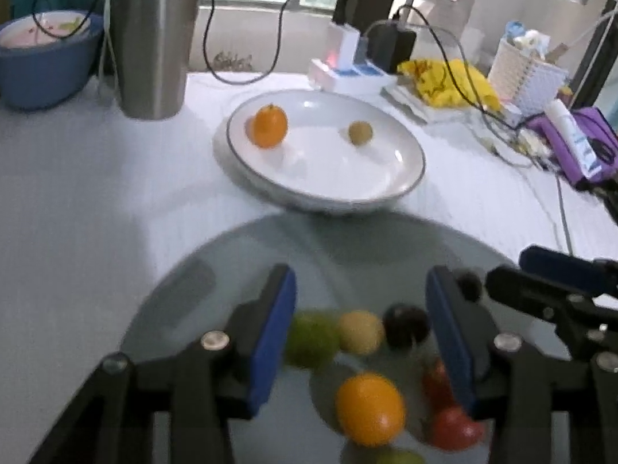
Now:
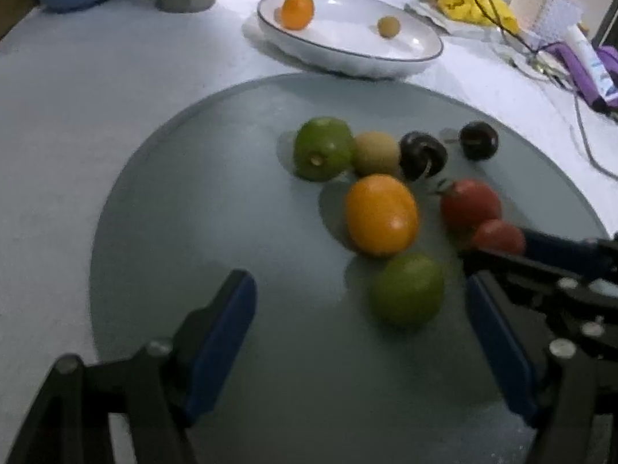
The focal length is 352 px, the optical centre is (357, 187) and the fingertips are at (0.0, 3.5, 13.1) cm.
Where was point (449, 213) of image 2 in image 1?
[431, 387]
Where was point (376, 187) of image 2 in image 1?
[365, 389]
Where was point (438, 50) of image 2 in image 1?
[420, 170]
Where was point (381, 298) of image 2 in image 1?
out of view
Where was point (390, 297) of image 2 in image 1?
out of view
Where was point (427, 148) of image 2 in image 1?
[411, 320]
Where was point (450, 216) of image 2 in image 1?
[432, 389]
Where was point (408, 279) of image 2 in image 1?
out of view
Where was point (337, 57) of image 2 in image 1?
[315, 204]
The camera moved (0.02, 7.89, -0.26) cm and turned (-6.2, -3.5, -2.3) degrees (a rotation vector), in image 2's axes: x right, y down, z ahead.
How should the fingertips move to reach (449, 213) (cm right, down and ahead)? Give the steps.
Match in image 1: (431, 387)
Lens distortion: too large to triangulate
Depth by eye ≈ 17.0 cm
Right of the camera = (x − centre x) × depth ÷ focal length = (449 − 357) × 17.0 ÷ 352 = 4.4 cm
Down from the camera = (y − centre y) × depth ÷ focal length = (213 − 187) × 17.0 ÷ 352 = 1.3 cm
Offset = (right, down, depth) − fingertips = (4.4, 1.3, 17.0) − (0.0, 3.5, 13.1) = (4.4, -2.2, 3.9) cm
Would the fingertips close on that exact spot? no
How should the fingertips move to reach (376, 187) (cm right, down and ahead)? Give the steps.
Match in image 1: (365, 389)
Lens distortion: too large to triangulate
Depth by eye ≈ 14.9 cm
Right of the camera = (x − centre x) × depth ÷ focal length = (376 − 357) × 14.9 ÷ 352 = 0.8 cm
Down from the camera = (y − centre y) × depth ÷ focal length = (187 − 187) × 14.9 ÷ 352 = 0.0 cm
Offset = (right, down, depth) − fingertips = (0.8, 0.0, 14.9) − (0.0, 3.5, 13.1) = (0.8, -3.5, 1.8) cm
Would the fingertips close on that exact spot? no
